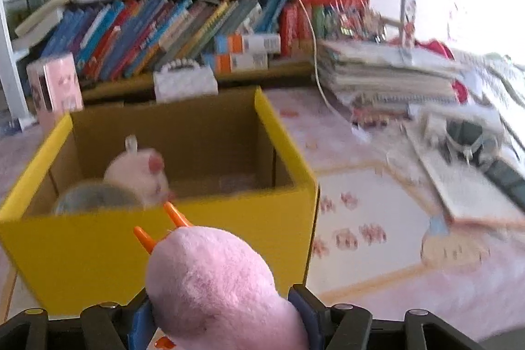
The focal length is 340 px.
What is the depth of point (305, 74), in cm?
74.6
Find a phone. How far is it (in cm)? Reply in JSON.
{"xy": [500, 172], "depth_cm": 40.2}
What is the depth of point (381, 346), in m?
0.08
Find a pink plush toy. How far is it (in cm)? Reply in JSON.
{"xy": [215, 298], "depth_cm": 10.2}
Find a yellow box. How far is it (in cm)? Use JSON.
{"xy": [220, 143], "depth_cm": 42.1}
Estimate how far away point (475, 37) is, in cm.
98.7
